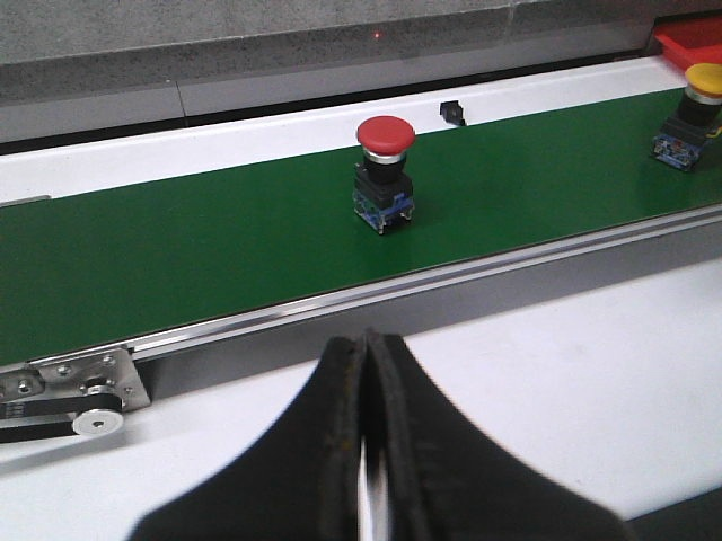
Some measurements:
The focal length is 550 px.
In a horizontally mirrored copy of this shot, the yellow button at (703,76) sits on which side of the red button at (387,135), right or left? left
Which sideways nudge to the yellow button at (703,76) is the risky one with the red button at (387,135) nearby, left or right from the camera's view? left
